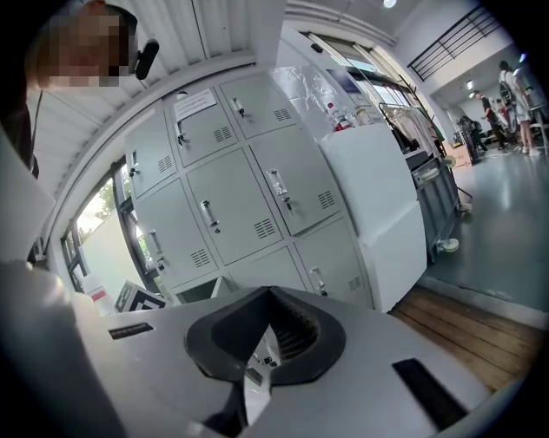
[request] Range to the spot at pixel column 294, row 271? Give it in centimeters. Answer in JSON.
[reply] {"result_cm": 52.5}
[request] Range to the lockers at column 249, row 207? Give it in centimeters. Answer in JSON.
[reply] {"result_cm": 50.8}
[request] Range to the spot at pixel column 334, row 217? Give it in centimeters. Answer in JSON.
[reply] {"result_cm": 54.7}
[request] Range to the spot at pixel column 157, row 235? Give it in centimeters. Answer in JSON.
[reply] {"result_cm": 45.8}
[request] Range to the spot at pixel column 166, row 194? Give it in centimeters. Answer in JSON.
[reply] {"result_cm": 46.5}
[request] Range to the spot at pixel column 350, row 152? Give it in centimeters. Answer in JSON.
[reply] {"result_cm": 50.6}
